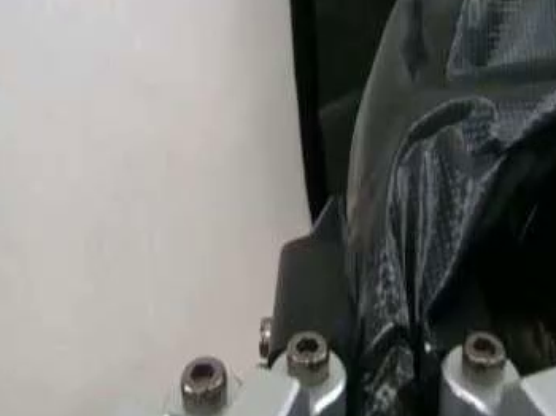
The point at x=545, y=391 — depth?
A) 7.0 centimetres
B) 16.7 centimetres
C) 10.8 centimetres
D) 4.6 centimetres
A
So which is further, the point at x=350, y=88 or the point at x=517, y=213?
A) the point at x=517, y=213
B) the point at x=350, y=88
B
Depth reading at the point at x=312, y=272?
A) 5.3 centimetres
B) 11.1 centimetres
B
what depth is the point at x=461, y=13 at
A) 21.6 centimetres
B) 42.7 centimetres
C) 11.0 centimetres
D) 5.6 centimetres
C
